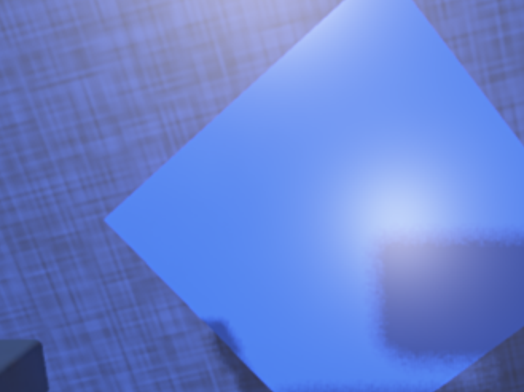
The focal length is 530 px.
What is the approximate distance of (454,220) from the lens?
15.0cm

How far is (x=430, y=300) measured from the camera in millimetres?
156

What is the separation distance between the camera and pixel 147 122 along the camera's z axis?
0.560ft

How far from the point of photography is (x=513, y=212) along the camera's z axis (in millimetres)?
146

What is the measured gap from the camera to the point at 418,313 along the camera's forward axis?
157mm

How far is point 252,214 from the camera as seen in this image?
16.1 centimetres

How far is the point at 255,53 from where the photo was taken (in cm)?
16.1

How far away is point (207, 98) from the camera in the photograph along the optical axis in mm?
166

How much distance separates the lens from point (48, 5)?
16.9 centimetres
